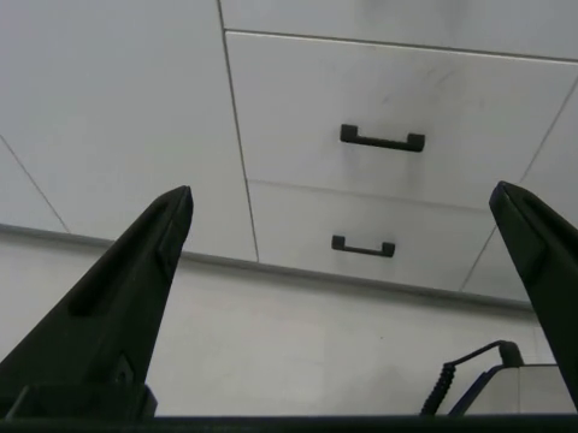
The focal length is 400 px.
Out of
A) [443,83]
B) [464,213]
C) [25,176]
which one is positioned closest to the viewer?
[443,83]

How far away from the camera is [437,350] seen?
714 mm

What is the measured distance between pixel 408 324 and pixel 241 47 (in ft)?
1.883

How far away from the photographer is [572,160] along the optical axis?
452 mm

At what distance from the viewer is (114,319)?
7.9 cm

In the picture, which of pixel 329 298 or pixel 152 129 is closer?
pixel 152 129

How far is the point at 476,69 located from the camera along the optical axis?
0.402 metres

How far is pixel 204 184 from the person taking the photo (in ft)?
2.021

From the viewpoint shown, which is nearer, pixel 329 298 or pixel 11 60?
pixel 11 60

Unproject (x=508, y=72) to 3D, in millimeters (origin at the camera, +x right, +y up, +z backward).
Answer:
(228, 149, -397)

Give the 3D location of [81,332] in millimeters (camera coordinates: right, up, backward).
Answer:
(-38, -21, -76)

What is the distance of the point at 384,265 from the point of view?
0.666m

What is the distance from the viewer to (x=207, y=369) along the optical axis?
0.712 meters

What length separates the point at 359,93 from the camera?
1.480 feet

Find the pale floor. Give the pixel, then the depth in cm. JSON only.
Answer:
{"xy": [234, 325], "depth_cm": 76.6}

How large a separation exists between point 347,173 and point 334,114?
9.2 centimetres

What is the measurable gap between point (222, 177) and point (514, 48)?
0.402 meters

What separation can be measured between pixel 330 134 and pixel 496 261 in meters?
0.343
